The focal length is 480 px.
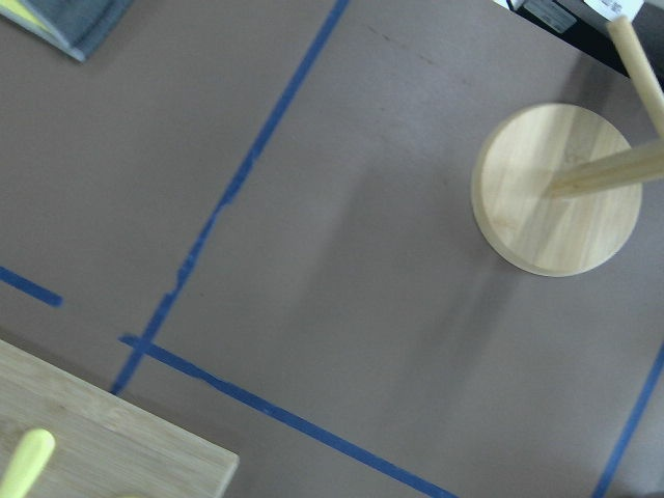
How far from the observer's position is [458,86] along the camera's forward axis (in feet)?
1.357

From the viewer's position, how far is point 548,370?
408 mm

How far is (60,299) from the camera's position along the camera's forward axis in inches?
14.76

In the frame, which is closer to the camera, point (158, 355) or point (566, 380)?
point (158, 355)

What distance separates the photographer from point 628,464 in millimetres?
410

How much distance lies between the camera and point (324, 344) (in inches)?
15.41

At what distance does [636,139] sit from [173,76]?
40.4 centimetres

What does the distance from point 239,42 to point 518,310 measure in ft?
1.068

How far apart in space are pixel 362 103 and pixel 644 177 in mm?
215

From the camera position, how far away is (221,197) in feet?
1.279

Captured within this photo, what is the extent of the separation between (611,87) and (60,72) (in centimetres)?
46.9

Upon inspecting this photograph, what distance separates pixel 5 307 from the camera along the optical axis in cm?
37.1

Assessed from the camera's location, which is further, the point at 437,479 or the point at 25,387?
the point at 437,479

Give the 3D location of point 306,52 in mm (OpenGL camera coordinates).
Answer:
(-22, 164, -403)

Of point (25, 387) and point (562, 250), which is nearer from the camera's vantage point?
point (25, 387)

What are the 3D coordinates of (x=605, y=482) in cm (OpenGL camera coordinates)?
(23.2, -20.1, -40.7)

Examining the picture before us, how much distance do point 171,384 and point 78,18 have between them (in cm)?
29.8

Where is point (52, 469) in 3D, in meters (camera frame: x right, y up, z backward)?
(-0.208, -0.165, -0.354)

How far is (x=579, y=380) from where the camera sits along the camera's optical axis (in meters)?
0.410

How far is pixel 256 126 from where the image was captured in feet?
1.297

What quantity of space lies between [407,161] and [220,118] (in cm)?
15.9
